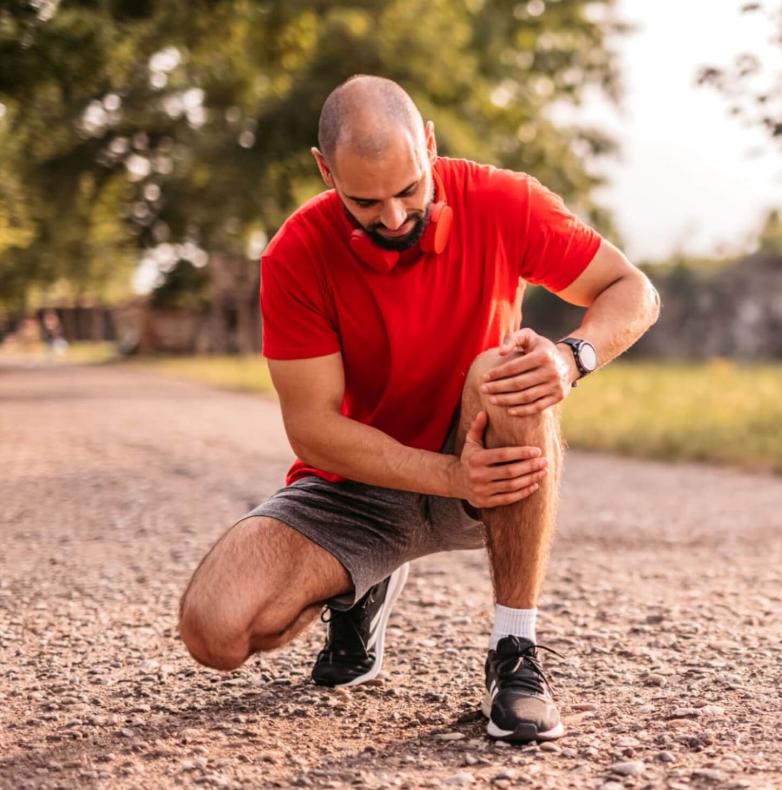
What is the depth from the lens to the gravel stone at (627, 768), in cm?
258.6
